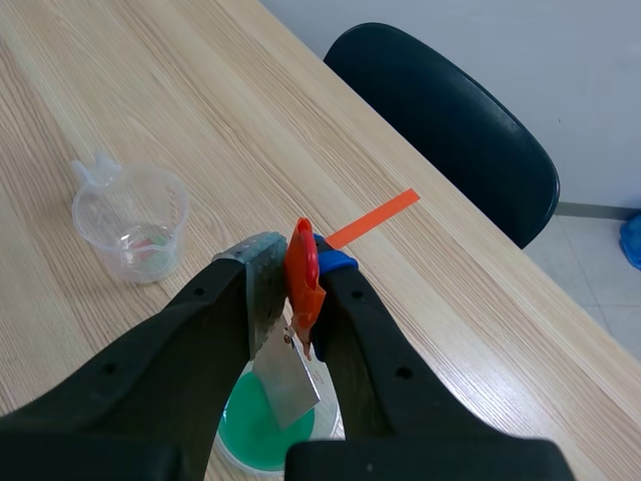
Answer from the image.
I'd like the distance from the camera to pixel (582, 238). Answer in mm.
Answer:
~1542 millimeters
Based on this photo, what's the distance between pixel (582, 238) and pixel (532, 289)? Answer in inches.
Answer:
~51.2 inches
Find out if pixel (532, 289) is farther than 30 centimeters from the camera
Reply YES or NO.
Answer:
YES
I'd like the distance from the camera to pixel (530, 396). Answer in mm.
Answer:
~416 millimeters
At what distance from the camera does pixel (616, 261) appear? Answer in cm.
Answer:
~152.1 centimeters
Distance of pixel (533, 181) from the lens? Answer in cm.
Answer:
~51.7 centimeters
